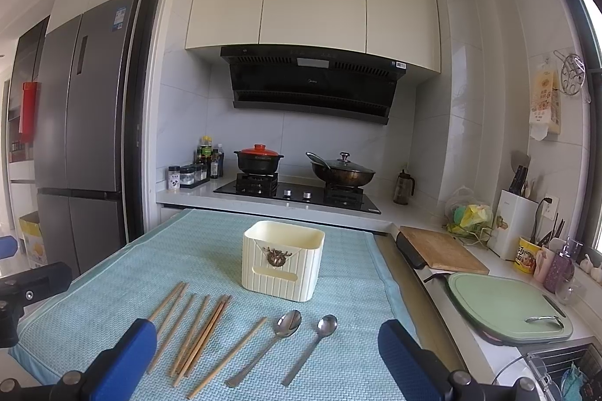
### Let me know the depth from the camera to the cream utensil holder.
approx. 535 mm

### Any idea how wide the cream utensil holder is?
approx. 159 mm

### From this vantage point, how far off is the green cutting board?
approx. 460 mm

